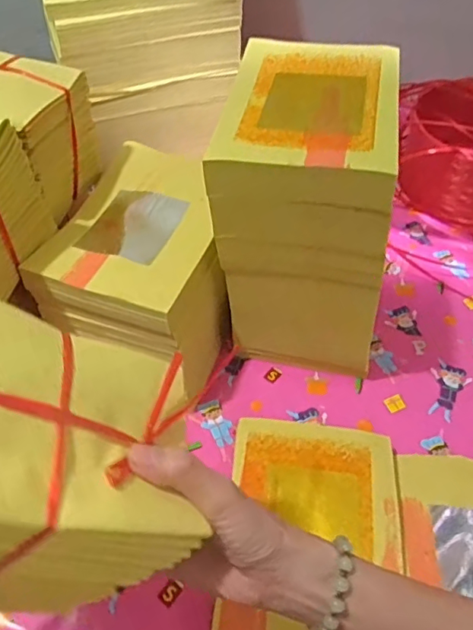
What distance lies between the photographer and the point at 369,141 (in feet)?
1.53

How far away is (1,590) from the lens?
301 millimetres

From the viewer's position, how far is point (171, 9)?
0.65 metres

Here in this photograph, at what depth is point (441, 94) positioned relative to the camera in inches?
34.17

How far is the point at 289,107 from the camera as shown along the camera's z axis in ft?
1.67

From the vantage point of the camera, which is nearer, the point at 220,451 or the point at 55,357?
the point at 55,357

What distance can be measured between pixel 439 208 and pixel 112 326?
54.6cm

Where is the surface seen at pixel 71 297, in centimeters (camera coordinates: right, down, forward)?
(-16.3, -1.8, 53.2)

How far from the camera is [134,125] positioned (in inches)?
28.51

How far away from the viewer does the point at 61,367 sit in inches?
11.10

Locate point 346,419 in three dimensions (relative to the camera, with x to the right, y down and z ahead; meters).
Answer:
(0.124, 0.118, 0.608)

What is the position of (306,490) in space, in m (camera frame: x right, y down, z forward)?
(0.067, 0.168, 0.517)

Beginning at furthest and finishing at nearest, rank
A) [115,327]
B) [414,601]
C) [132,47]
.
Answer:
[132,47] > [115,327] > [414,601]

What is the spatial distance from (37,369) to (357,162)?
0.994 ft

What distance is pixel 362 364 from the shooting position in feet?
2.06

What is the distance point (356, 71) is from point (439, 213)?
35.1 cm

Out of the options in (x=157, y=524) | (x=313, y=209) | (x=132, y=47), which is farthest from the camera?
(x=132, y=47)

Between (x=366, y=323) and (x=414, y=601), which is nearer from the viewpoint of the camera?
(x=414, y=601)

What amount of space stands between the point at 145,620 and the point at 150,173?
0.46 m

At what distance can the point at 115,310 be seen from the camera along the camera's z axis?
0.52 meters

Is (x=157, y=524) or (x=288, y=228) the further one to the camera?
(x=288, y=228)

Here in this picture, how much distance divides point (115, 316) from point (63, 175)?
17.6 centimetres

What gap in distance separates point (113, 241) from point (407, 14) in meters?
1.23
